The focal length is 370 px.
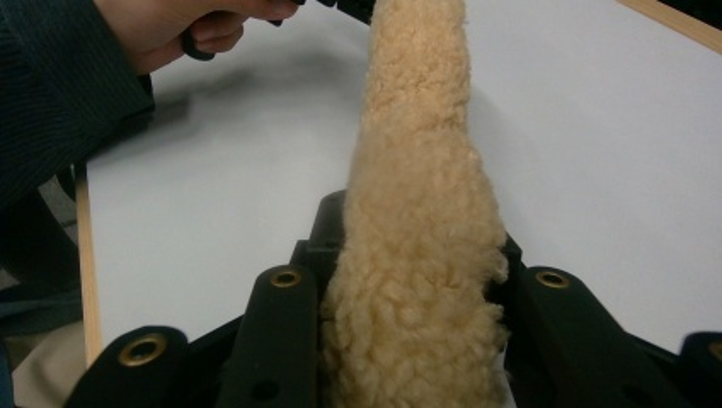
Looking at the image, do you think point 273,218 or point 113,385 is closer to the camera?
point 113,385

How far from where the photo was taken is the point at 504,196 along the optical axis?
0.767 ft

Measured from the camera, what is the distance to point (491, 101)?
287 mm

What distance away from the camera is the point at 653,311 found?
189 millimetres

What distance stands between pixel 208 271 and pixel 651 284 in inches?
9.49

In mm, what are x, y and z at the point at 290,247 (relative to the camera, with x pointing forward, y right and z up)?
(214, -40, -25)

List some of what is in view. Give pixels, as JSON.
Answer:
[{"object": "fleece", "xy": [418, 102]}]

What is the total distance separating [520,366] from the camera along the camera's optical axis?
7.1 centimetres

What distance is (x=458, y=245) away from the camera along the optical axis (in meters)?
0.071

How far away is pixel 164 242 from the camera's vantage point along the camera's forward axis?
0.217m

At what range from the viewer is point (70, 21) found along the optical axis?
0.647 feet

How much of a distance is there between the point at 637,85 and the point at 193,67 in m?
0.369

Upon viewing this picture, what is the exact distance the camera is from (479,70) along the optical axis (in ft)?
1.017

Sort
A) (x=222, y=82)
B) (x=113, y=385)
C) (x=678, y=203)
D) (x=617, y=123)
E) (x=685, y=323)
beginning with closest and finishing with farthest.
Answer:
(x=113, y=385) → (x=685, y=323) → (x=678, y=203) → (x=617, y=123) → (x=222, y=82)

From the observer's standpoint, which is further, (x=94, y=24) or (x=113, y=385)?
(x=94, y=24)

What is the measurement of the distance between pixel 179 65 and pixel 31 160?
145 mm

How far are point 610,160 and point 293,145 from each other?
217 mm

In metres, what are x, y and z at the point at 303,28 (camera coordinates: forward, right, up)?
(0.354, -0.054, 0.169)
